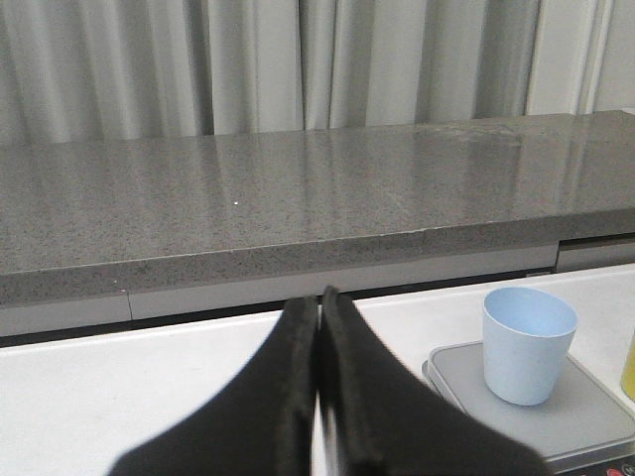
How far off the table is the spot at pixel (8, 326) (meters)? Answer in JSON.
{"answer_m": 0.025}
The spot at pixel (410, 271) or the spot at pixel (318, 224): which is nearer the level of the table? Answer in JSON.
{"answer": "spot at pixel (410, 271)"}
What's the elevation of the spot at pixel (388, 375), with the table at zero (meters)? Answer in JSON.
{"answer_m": 0.307}
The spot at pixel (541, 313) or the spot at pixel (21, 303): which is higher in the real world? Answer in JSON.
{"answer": "spot at pixel (541, 313)"}
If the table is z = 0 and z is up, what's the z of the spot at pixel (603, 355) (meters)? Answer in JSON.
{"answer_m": 0.000}
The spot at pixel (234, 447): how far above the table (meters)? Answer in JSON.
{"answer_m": 0.313}
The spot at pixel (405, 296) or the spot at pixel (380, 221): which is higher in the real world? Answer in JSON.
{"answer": "spot at pixel (380, 221)"}
